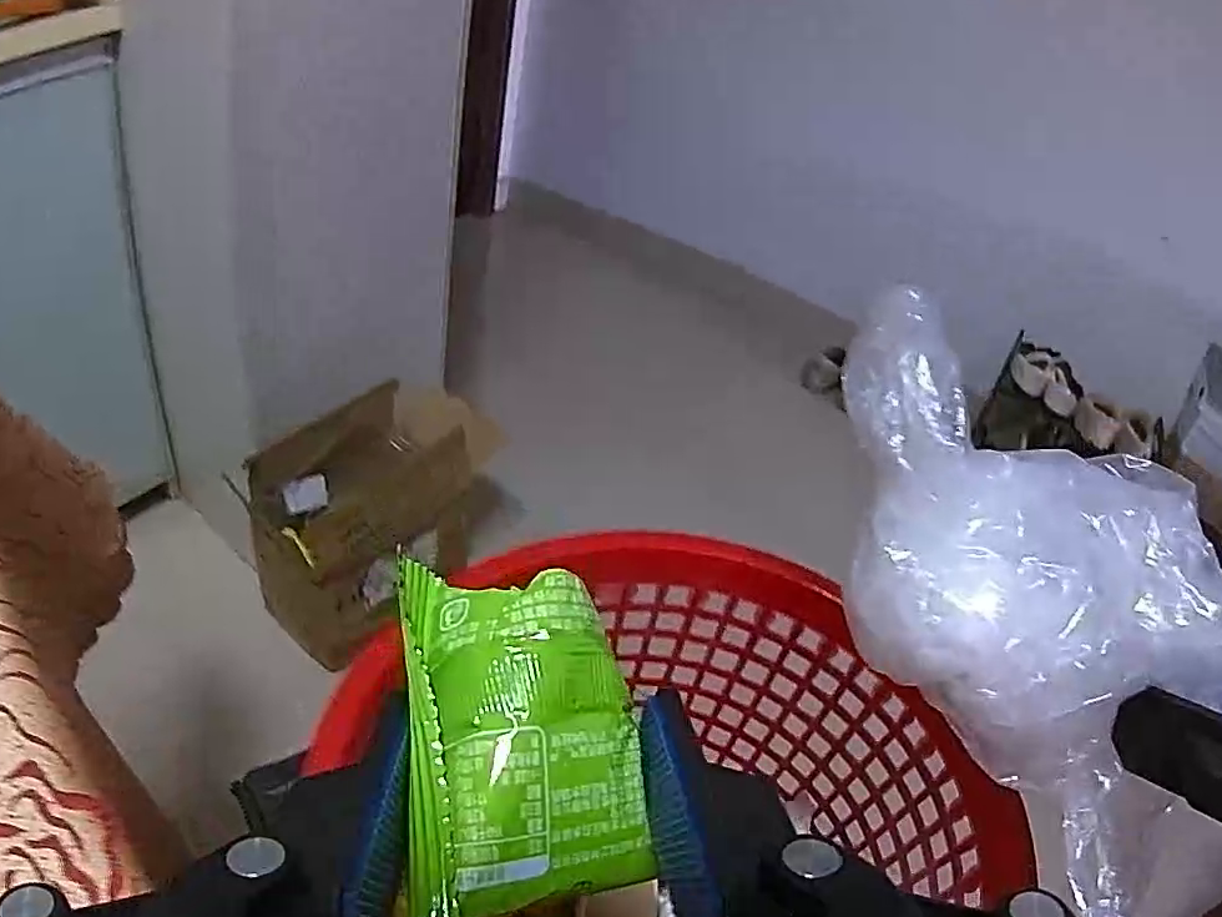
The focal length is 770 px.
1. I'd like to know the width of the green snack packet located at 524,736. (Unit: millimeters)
32
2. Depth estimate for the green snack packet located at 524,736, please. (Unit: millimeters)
101
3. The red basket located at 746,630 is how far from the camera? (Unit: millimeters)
260
